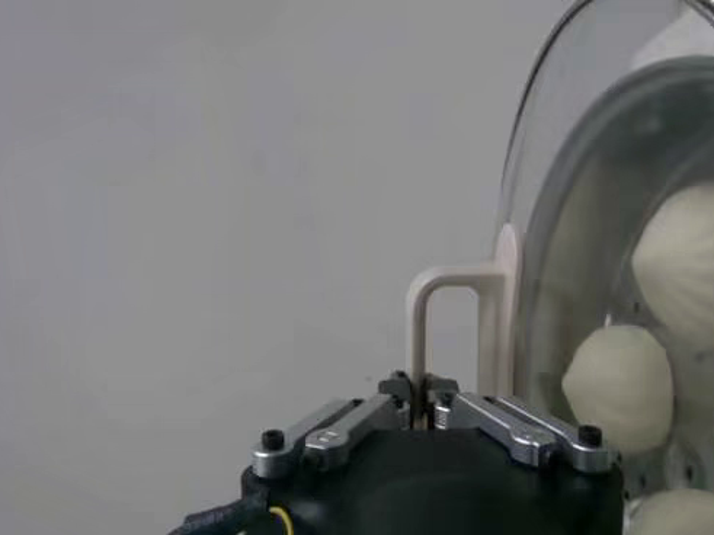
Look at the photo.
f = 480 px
How far are the spot at pixel (58, 58) and the spot at pixel (98, 297) from each other? Answer in cm. -> 25.7cm
How far are the spot at pixel (419, 157) and the spot at pixel (29, 441) from each other? Answer in cm. -> 52.3cm
How far are the spot at pixel (115, 55) and the spot at pixel (335, 214) from each other? Answer in cm. -> 28.8cm
does the spot at pixel (115, 55) exceed 90cm in distance from the camera
Write 1 for yes and 0 for no. -> 0
